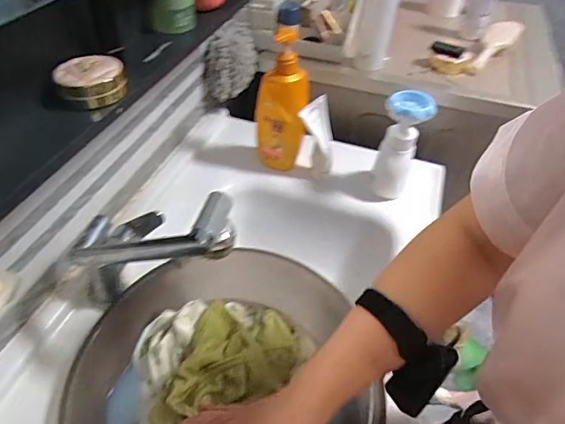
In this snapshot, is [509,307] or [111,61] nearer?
[509,307]

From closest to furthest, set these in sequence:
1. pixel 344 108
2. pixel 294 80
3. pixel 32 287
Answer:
pixel 32 287 → pixel 294 80 → pixel 344 108

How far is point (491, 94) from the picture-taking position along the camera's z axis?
0.872m

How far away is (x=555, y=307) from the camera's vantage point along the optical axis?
254 millimetres

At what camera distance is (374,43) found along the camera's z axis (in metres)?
0.891

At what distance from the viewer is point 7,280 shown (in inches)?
15.86

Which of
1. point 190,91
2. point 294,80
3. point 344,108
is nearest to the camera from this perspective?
point 294,80

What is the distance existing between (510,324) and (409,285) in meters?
0.090

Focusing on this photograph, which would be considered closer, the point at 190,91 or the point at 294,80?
the point at 294,80

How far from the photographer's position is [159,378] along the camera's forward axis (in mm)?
551

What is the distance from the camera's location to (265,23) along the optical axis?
0.880 meters

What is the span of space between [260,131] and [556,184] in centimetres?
55.9

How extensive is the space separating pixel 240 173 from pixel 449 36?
0.672m

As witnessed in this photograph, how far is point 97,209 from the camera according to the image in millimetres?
613

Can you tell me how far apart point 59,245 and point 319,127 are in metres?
0.484

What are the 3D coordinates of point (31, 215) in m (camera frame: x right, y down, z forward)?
(-0.320, 0.005, 0.490)

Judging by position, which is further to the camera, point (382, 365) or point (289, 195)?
point (289, 195)

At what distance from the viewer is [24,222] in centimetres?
48.1

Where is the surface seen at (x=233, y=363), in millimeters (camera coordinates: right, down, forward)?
(-62, 185, 503)

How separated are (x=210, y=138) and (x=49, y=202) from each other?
43.0 centimetres

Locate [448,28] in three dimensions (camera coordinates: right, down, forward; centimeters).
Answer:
(43.0, -48.5, 113.4)

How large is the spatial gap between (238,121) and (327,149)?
26.6 centimetres

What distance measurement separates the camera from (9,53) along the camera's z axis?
432 mm
